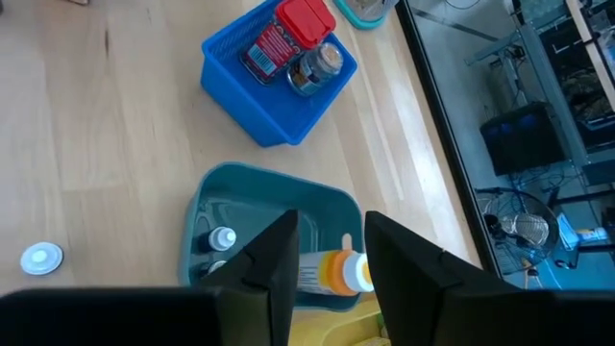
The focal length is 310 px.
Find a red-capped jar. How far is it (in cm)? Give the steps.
Location: (302, 24)
Endpoints: (272, 19), (301, 54)
Apparent size = √((301 − 272)² + (54 − 19)²) = 45 px
True size ≈ 3.9 cm
Distance from the camera = focal length × true size / apparent size = 310 × 3.9 / 45 = 26.9 cm
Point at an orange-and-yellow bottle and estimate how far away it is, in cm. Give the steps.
Location: (333, 270)
Endpoints: (335, 251), (335, 294)
Apparent size = 294 − 251 = 43 px
True size ≈ 3.3 cm
Distance from the camera = focal length × true size / apparent size = 310 × 3.3 / 43 = 23.8 cm
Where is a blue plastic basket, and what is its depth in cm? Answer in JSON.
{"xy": [248, 102], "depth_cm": 25.9}
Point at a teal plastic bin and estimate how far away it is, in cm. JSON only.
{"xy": [246, 193], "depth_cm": 27.6}
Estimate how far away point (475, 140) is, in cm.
253.3
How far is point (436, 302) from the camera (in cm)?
6.0
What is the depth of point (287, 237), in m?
0.082
